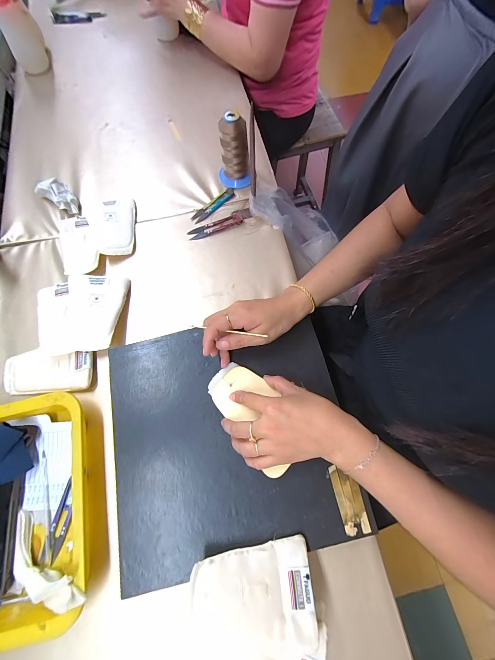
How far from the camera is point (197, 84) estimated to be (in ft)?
2.099

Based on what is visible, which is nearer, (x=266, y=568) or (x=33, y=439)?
(x=266, y=568)

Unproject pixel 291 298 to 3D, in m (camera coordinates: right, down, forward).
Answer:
(0.059, -0.043, 0.370)

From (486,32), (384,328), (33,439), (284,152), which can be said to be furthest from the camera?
(284,152)

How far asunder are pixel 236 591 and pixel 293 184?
163.5 cm

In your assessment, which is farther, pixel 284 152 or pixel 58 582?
pixel 284 152

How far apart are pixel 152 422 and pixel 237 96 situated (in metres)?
0.741

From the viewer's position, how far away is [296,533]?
32.3 cm

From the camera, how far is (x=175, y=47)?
0.692m

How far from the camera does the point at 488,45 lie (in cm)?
28.6

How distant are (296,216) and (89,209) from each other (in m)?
0.407

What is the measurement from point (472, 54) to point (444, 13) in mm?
75

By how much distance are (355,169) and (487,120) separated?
0.344 meters

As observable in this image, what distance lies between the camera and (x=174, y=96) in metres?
0.616

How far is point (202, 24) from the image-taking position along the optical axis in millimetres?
571

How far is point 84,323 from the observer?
1.351ft

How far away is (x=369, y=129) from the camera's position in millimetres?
435

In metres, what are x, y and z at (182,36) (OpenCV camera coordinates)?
(-0.161, -0.732, 0.681)

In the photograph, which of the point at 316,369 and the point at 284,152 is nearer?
the point at 316,369

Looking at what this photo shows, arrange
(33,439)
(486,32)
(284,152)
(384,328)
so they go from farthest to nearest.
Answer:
(284,152) → (33,439) → (486,32) → (384,328)

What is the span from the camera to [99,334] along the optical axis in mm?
405

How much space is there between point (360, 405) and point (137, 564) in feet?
1.133

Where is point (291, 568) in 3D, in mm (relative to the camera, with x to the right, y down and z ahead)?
(48, 260, 297)
